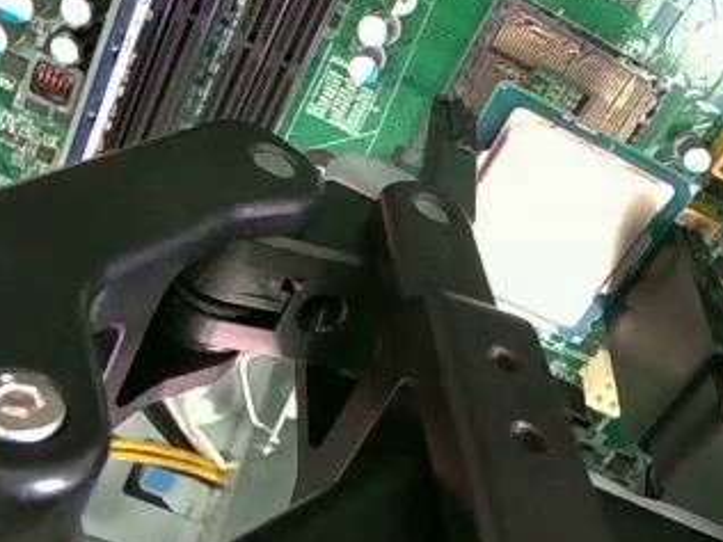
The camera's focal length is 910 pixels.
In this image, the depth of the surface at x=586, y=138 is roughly 140mm.
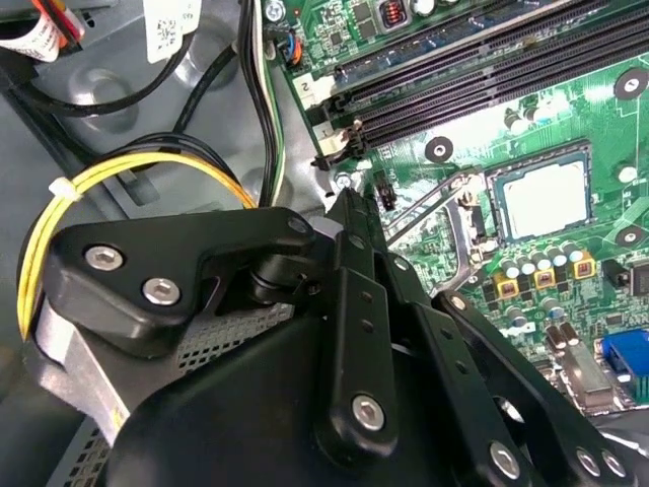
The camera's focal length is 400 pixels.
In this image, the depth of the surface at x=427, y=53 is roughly 123mm.
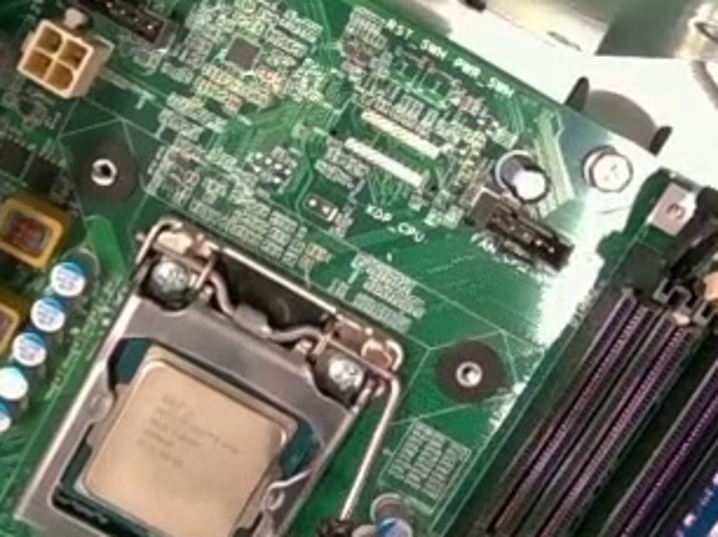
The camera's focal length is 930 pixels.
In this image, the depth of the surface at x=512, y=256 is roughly 167mm.
